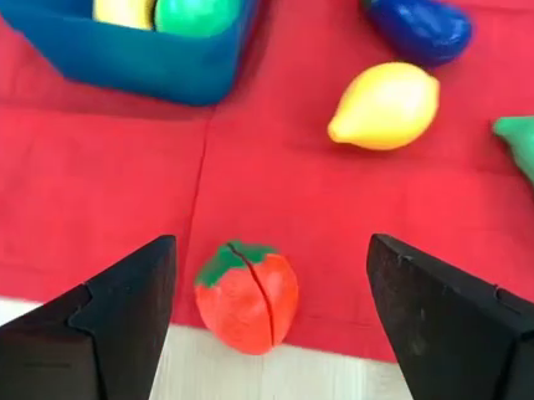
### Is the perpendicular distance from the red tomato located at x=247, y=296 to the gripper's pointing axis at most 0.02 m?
nope

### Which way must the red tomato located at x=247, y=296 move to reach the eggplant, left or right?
right

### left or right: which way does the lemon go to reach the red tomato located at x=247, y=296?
left

